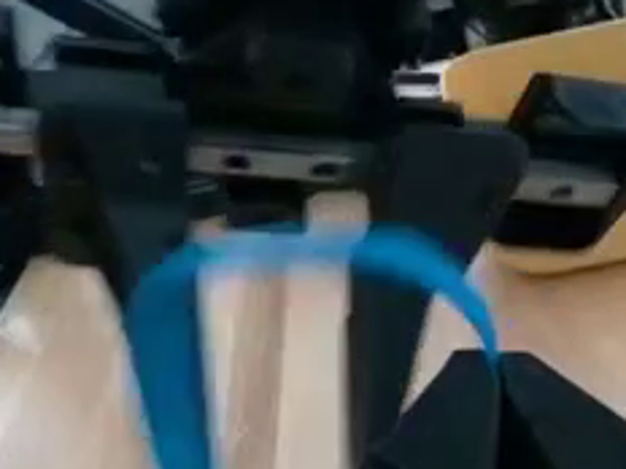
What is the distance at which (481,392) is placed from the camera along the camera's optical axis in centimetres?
9.1

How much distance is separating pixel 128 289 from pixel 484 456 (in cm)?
11.1

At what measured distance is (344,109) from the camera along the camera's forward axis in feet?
0.648

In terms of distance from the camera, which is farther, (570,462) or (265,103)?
(265,103)

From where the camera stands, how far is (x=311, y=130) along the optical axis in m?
0.201

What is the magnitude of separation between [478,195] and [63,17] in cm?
40.3

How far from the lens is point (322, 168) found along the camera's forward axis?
20.6 centimetres

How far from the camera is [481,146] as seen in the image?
0.604 feet

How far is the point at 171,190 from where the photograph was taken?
6.86 inches

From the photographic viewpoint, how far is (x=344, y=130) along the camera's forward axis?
7.95 inches

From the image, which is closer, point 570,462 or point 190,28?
point 570,462

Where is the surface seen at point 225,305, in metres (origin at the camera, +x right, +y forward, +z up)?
(-0.046, 0.485, -0.039)

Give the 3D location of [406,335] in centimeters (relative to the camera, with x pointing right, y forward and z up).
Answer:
(1.9, 17.4, -2.0)

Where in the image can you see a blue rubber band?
[190,381]

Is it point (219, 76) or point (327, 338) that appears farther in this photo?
point (327, 338)

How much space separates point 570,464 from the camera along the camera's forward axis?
73 millimetres

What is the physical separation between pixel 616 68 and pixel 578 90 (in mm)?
331

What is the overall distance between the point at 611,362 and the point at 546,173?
182 millimetres
